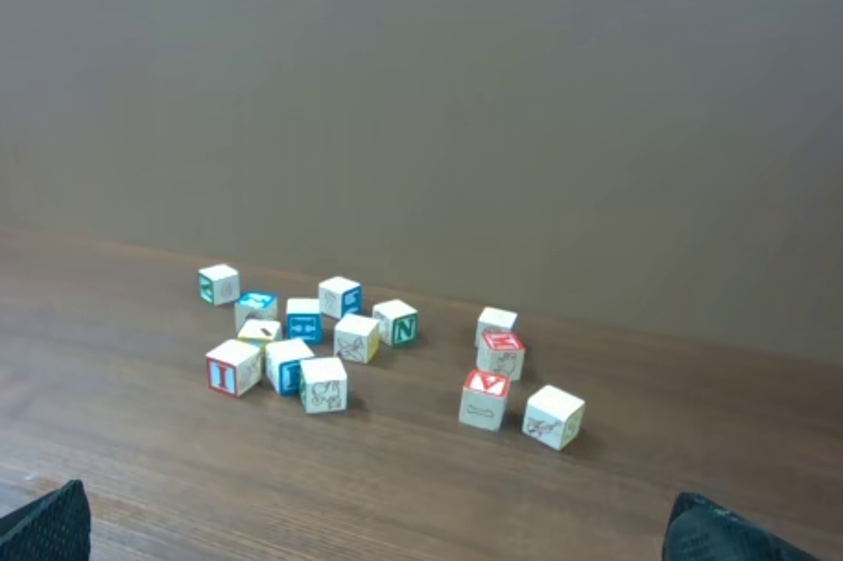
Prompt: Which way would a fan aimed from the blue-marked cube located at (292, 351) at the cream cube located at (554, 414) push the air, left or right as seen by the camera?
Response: Right.

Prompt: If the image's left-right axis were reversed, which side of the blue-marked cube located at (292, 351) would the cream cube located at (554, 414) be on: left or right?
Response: Left.

